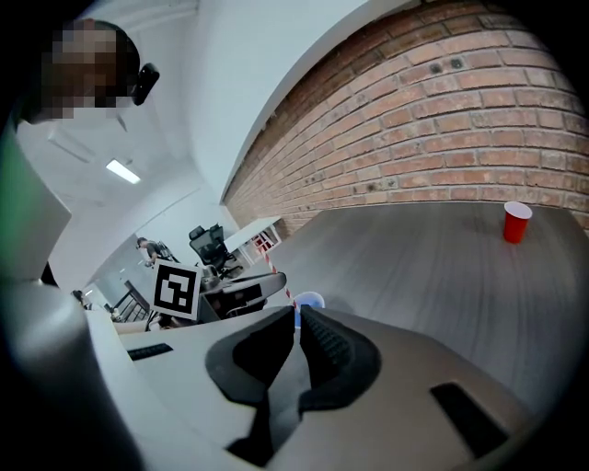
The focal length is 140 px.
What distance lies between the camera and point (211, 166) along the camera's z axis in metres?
1.986

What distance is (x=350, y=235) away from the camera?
51.2cm

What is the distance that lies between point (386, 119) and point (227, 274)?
10.604ft

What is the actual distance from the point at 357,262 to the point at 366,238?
0.388 ft

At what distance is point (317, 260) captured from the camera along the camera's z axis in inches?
18.63

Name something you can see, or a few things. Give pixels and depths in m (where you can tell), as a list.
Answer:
- blue cup (309, 301): 0.259 m
- straw (269, 261)

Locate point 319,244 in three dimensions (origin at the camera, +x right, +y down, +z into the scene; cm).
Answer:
(9.2, 3.6, 56.6)

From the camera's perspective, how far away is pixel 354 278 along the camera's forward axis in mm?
336

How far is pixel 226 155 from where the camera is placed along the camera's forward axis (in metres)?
1.270

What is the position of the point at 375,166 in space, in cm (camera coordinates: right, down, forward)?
(33.9, -29.5, 52.3)

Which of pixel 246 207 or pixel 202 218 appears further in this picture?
pixel 202 218

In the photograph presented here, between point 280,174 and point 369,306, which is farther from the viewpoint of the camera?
point 280,174

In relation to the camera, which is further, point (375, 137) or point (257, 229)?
point (257, 229)

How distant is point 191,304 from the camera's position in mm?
135

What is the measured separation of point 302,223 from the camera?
4.113 ft

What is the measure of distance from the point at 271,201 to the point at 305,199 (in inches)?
21.58

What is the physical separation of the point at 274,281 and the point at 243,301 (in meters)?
0.056

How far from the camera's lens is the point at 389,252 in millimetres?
345
